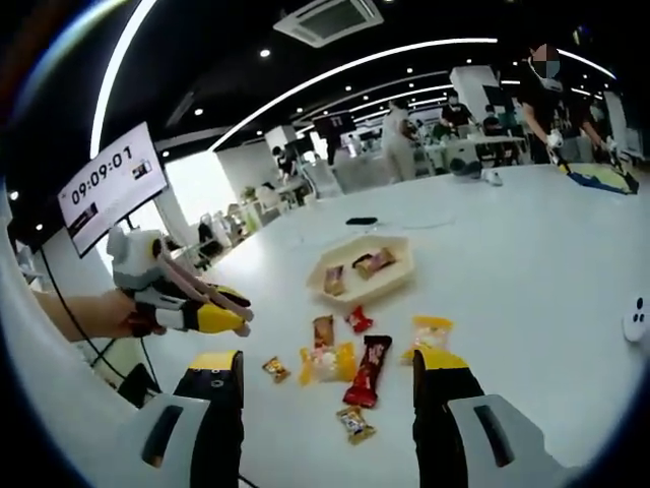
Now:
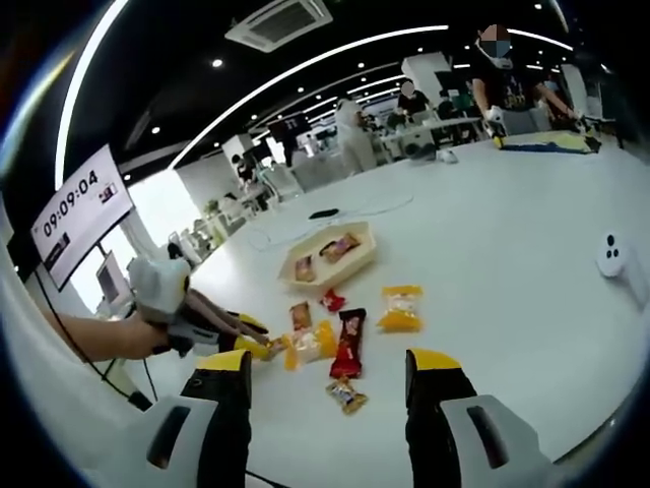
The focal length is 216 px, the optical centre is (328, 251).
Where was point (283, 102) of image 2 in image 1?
[330, 98]
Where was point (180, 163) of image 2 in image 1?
[221, 146]
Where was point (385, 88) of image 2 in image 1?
[432, 97]
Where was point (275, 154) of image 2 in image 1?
[318, 149]
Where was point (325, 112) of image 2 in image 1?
[371, 113]
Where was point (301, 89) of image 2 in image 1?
[348, 88]
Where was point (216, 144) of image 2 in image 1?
[259, 133]
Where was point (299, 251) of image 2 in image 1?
[331, 258]
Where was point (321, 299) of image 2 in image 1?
[348, 316]
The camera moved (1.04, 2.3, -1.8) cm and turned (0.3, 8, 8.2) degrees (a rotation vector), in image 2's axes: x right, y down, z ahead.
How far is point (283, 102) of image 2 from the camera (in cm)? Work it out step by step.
In image 1: (330, 98)
Lens distortion: too large to triangulate
Depth by eye ≈ 454.0 cm
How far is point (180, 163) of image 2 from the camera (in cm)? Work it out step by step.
In image 1: (221, 146)
Lens distortion: too large to triangulate
Depth by eye ≈ 428.5 cm
